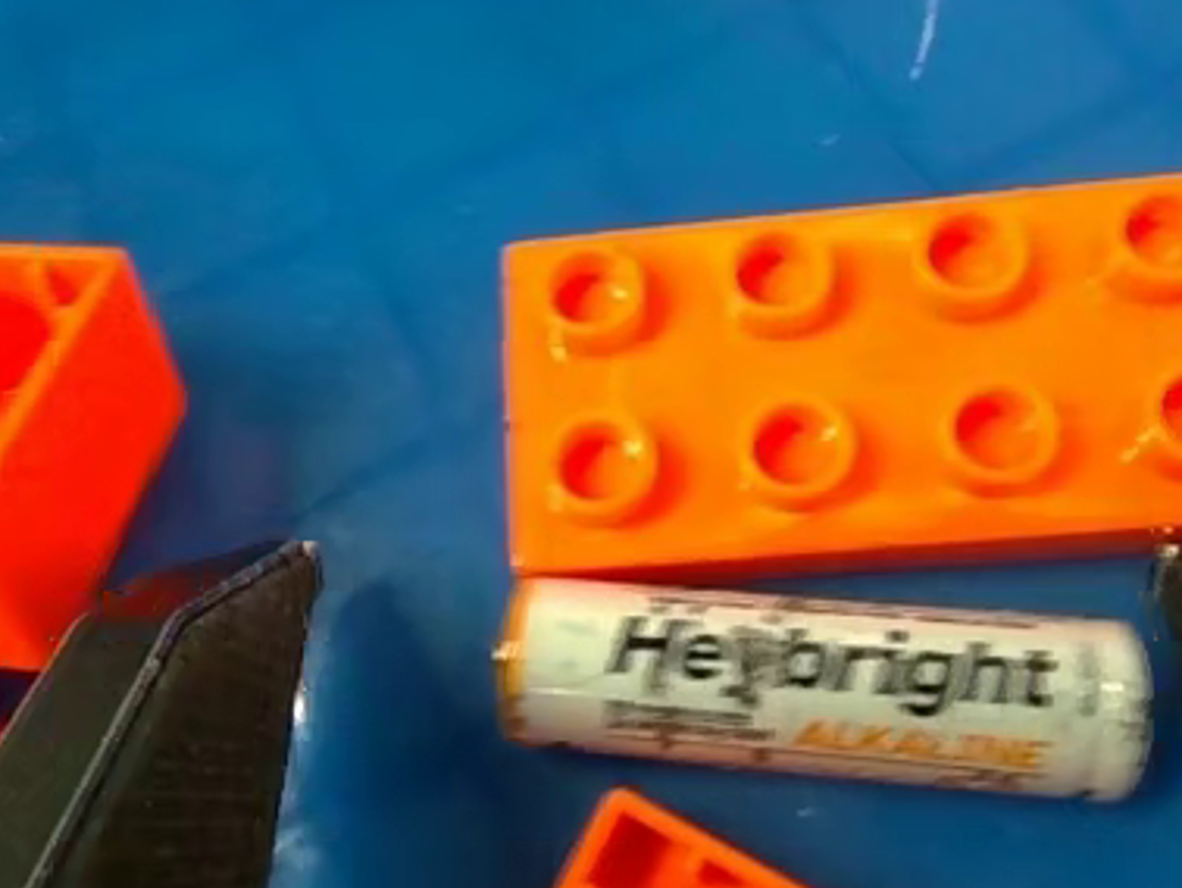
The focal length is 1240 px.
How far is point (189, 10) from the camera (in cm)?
15.1
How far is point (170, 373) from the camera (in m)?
0.117
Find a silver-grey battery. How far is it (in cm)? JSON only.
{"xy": [995, 701], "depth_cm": 9.2}
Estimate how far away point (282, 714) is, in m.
0.085
